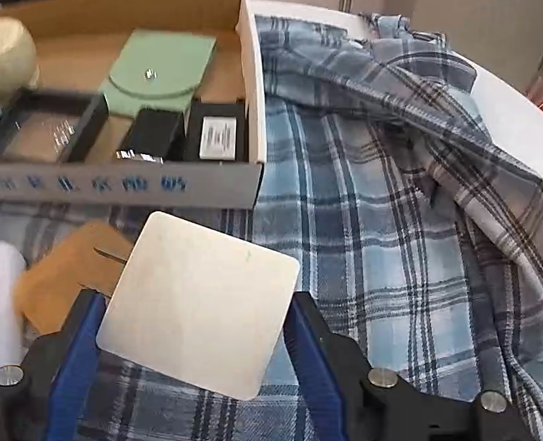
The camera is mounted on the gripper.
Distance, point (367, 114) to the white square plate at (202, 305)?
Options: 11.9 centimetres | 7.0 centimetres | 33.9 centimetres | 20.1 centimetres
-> 20.1 centimetres
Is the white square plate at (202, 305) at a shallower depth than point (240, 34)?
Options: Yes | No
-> Yes
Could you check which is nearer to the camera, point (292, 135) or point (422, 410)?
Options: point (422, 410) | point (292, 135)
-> point (422, 410)
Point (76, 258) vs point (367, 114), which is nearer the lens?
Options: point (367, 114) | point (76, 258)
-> point (76, 258)
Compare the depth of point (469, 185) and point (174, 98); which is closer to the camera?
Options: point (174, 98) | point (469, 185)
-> point (469, 185)
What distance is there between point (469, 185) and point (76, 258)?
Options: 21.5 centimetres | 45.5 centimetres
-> 21.5 centimetres
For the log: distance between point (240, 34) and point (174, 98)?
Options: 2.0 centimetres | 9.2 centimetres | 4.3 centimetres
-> 9.2 centimetres
